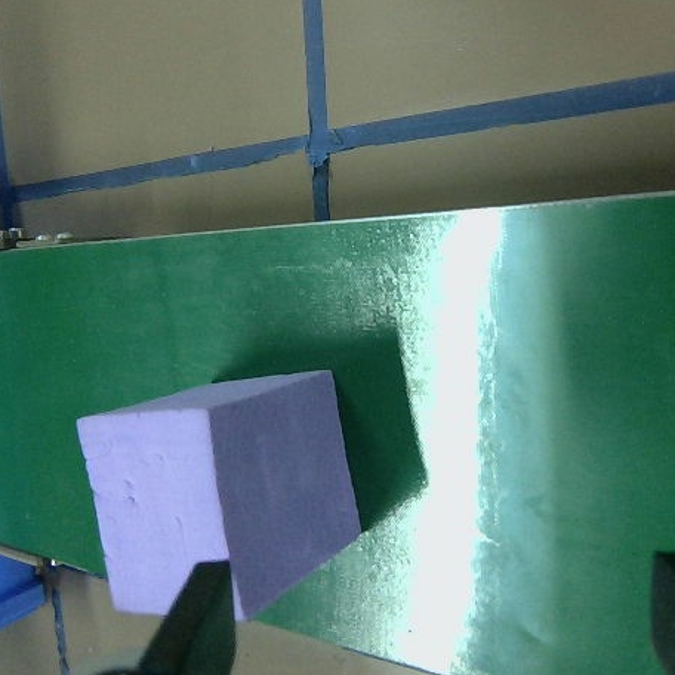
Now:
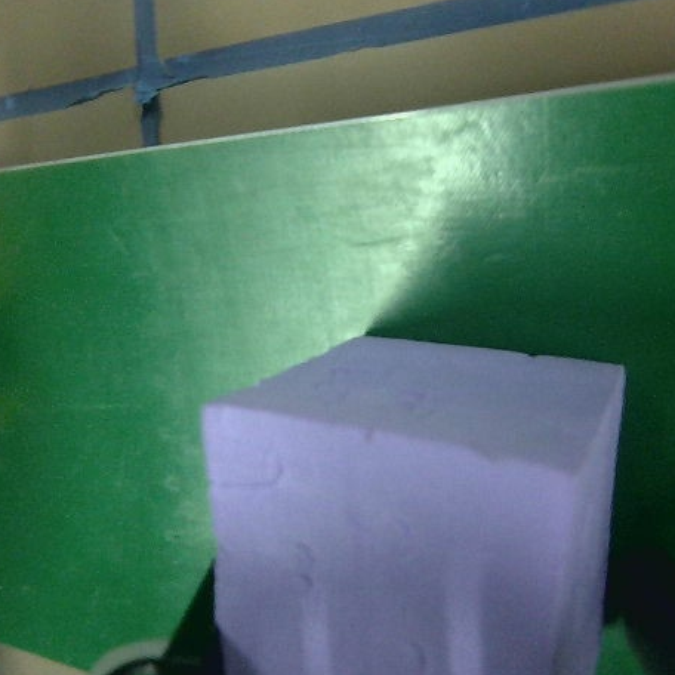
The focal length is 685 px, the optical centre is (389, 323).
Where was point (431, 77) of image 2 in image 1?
[572, 149]
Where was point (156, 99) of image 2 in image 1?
[326, 162]
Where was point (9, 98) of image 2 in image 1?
[193, 157]
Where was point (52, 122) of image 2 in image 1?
[231, 178]
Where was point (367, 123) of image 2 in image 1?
[547, 207]
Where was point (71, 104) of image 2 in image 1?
[249, 164]
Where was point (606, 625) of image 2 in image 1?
on the gripper
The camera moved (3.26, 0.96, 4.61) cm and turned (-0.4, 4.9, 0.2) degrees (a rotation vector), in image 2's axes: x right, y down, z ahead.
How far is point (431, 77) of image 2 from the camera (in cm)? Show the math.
In image 1: (572, 149)
Lens distortion: small
Corrected for the turn = (572, 149) rotated by (0.4, -4.9, -0.2) degrees = (510, 147)
Shift in x = 510 - 431 = 79 px
Pixels from centre = 510 - 389 = 121 px
Depth = (focal length * move right - pixels from centre * move ahead) / shift = (685 * 3.26 - 121 * 4.61) / 79 = (2233.1 - 557.81) / 79 = 1675.29 / 79 = 21.2 cm
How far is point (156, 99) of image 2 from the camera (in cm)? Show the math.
In image 1: (326, 162)
Lens distortion: small
Corrected for the turn = (326, 162) rotated by (0.4, -4.9, -0.2) degrees = (266, 155)
Shift in x = 266 - 156 = 110 px
Pixels from centre = 266 - 389 = -123 px
Depth = (focal length * move right - pixels from centre * move ahead) / shift = (685 * 3.26 - (-123) * 4.61) / 110 = (2233.1 - (-567.03)) / 110 = 2800.13 / 110 = 25.5 cm
